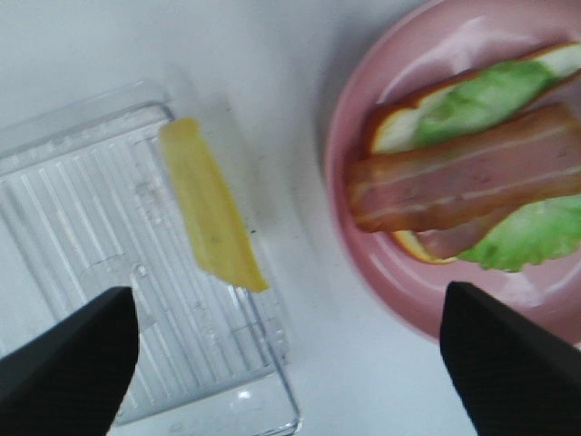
Is the bacon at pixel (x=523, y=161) farther from the gripper's fingertips than 10 centimetres, taking the shortest straight path?
Answer:
Yes
If the gripper travels 25 centimetres the way it's pointing, do its fingertips stop short of the point level with the plate at pixel (x=448, y=36)?
Answer:
No
In this photo, which way must the plate at pixel (x=448, y=36) travel vertically to reach the bacon: up or down?
Answer:
Down
Quick check: is the plate at pixel (x=448, y=36) left or right of the hand in the frame?
Answer:
Right
